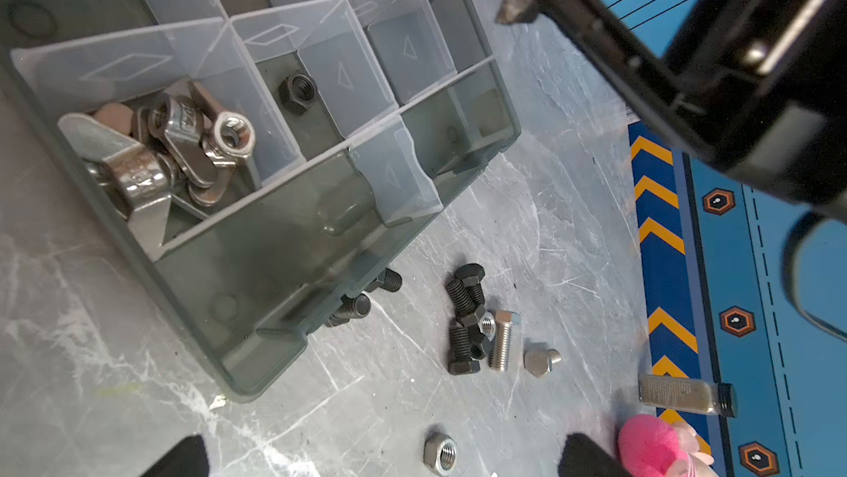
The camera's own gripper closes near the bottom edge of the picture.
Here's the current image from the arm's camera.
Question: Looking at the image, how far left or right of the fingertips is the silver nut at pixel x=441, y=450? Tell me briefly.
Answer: Just about 0.042 m right.

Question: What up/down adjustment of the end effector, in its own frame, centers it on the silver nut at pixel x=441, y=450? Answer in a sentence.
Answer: The TCP, moving up or down in the gripper's own frame to center on the silver nut at pixel x=441, y=450, needs to go 0.155 m down.

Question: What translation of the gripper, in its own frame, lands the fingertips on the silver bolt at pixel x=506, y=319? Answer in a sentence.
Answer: You'd move 0.110 m right, 0.113 m down and 0.201 m forward.

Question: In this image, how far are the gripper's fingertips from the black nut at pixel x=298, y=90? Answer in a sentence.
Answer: Distance is 0.204 m.

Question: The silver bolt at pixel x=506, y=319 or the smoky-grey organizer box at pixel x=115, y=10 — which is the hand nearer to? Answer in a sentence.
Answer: It's the smoky-grey organizer box.

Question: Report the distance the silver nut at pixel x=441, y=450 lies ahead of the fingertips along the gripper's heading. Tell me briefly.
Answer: 0.114 m more.

